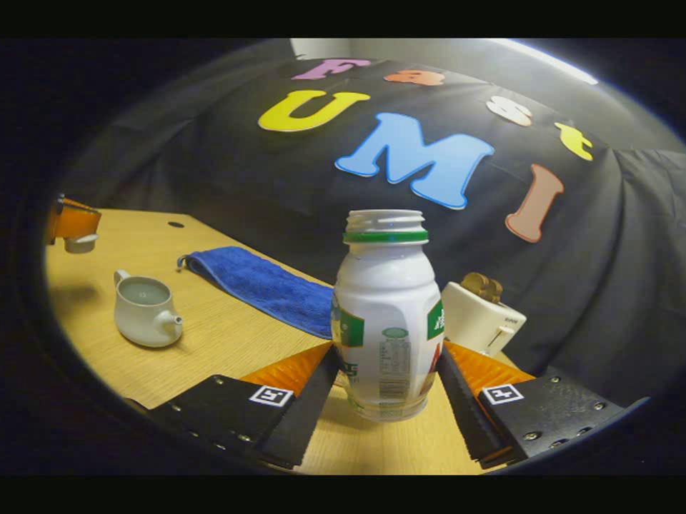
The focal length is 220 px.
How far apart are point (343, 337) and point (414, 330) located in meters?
0.037

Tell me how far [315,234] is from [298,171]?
208 mm

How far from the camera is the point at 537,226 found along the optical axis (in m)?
0.420

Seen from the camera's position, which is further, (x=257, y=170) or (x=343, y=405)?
(x=257, y=170)

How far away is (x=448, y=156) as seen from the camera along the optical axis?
0.455 m

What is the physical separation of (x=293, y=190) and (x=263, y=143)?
248mm

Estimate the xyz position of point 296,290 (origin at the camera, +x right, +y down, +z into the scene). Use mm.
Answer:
(-86, 67, 388)

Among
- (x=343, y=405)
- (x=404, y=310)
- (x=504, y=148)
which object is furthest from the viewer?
(x=504, y=148)

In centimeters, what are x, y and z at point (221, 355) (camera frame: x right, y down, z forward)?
(-13.6, 11.4, 17.8)

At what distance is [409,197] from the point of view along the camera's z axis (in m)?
0.492

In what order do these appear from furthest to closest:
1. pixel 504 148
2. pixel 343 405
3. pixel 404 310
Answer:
pixel 504 148
pixel 343 405
pixel 404 310

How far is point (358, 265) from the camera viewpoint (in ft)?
0.335

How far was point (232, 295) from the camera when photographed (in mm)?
309

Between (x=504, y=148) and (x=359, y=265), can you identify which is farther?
(x=504, y=148)

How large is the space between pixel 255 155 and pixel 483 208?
0.688 meters

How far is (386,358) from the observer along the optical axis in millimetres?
95

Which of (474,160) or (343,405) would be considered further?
(474,160)

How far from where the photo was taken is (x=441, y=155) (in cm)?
45.8

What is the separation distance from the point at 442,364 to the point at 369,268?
82 millimetres

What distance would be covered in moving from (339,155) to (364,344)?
1.771 ft

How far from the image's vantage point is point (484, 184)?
448 mm

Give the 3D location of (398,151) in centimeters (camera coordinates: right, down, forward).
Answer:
(13.0, -31.2, 47.7)

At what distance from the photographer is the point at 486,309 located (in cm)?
30.4
